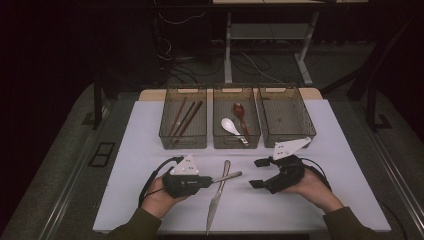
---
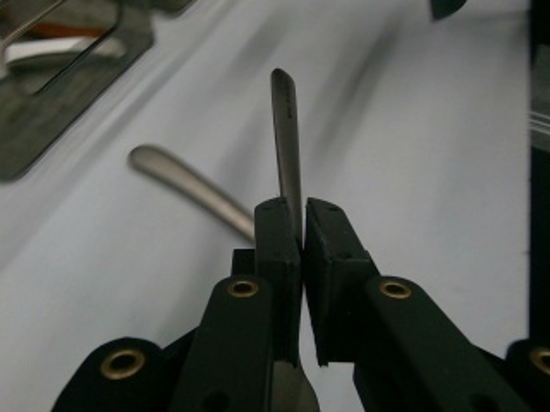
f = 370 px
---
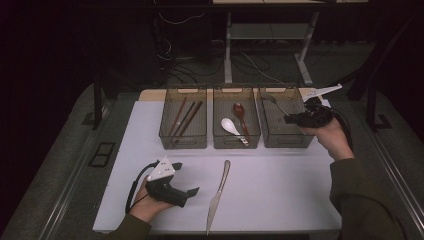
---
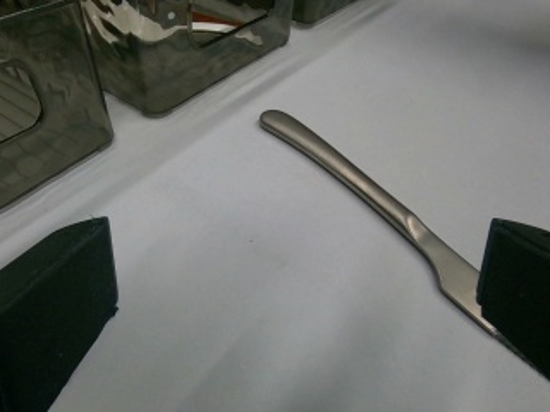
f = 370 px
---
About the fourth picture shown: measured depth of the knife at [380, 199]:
186 millimeters
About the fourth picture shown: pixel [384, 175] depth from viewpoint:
207 millimeters
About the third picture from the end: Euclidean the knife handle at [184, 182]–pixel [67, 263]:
68 millimeters
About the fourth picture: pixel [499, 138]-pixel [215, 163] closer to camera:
pixel [215, 163]
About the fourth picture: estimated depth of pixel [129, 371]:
125 millimeters
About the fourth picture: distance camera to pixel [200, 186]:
188 millimeters
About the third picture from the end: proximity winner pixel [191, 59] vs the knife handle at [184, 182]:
the knife handle at [184, 182]
